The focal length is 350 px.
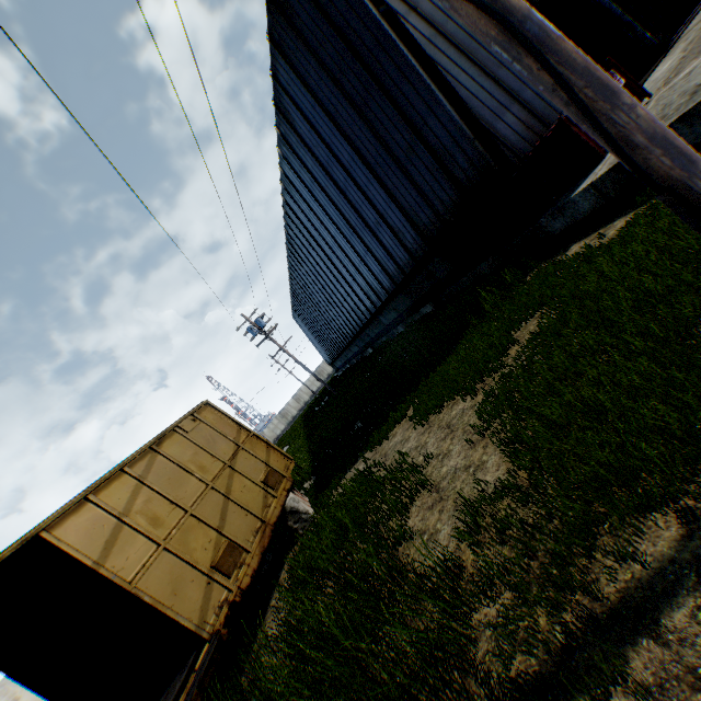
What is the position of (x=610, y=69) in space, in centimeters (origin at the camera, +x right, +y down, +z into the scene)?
(550, -594, 741)

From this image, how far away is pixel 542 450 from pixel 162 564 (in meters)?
6.28

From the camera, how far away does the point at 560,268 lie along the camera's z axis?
659 cm

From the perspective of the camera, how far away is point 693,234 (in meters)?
3.59

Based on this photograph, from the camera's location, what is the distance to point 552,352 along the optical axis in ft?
14.6

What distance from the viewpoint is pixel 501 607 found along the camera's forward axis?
2746 millimetres

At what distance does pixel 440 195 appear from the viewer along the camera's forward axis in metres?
10.4

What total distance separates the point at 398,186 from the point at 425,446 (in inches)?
361

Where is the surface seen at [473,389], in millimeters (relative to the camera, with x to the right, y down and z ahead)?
(2118, 668, 6023)

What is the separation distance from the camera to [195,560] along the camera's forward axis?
248 inches

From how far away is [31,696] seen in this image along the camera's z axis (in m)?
11.4

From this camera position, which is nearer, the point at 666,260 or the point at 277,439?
the point at 666,260

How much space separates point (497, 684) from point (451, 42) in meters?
12.2

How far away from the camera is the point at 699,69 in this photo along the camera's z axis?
19.4ft

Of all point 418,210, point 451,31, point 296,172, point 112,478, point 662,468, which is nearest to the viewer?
point 662,468

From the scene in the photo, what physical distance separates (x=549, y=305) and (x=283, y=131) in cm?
1597

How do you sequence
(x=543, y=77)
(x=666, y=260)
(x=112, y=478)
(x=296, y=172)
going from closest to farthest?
(x=543, y=77) < (x=666, y=260) < (x=112, y=478) < (x=296, y=172)

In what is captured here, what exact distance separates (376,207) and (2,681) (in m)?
20.5

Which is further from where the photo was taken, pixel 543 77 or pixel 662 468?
pixel 662 468

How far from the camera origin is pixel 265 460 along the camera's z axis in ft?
31.6

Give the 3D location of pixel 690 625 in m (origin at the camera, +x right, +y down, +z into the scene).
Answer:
(1.72, 1.40, 1.78)

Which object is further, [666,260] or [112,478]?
[112,478]

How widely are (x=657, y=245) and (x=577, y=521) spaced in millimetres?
3621
